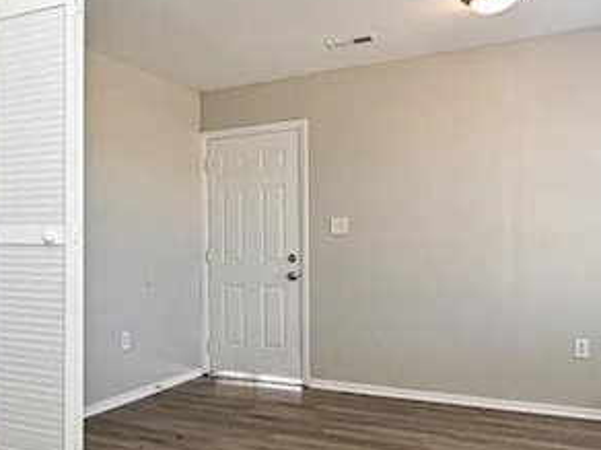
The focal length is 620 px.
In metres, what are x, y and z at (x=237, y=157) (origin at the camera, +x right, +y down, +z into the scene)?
(-0.56, -0.57, 5.33)

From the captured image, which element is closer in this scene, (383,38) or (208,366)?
(383,38)

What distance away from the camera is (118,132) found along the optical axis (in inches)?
174

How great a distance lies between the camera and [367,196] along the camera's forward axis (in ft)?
16.1

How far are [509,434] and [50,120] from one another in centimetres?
324

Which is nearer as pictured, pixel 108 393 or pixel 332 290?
pixel 108 393

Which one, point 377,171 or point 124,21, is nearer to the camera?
point 124,21

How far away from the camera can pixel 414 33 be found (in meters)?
4.30

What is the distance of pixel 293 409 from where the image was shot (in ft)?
14.0

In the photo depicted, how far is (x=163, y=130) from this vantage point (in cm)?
496

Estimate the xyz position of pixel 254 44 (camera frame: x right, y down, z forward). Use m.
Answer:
(-0.34, -1.21, 4.29)

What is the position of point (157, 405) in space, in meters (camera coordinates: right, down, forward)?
(-1.03, 1.30, 4.26)

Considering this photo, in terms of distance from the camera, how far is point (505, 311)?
4537 mm

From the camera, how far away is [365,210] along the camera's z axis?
492 centimetres

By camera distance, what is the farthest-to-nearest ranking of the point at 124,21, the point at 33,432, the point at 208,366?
the point at 208,366 → the point at 124,21 → the point at 33,432

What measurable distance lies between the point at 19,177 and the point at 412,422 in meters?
3.02

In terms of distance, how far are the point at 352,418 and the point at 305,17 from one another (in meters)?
2.53

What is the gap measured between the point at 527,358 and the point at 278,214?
2.06m

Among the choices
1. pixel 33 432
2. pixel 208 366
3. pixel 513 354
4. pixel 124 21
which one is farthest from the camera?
pixel 208 366

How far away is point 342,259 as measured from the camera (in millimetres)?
4957

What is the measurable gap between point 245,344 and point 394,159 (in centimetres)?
190

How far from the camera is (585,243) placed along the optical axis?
439 centimetres

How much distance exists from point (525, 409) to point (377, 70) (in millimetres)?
2597
